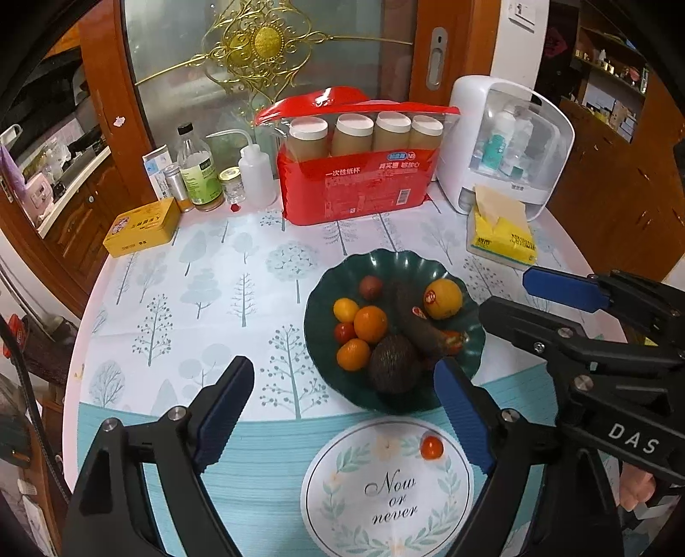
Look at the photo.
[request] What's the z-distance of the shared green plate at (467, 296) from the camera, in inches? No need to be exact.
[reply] Roughly 14 in
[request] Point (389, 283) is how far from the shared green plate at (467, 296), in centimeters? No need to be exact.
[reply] Roughly 12 cm
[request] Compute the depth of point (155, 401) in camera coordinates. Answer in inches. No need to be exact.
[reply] Roughly 11 in
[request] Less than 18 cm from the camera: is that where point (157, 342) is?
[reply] No
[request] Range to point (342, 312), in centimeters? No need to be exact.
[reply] Roughly 34 cm
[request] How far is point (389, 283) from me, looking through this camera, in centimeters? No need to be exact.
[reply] Roughly 39 cm
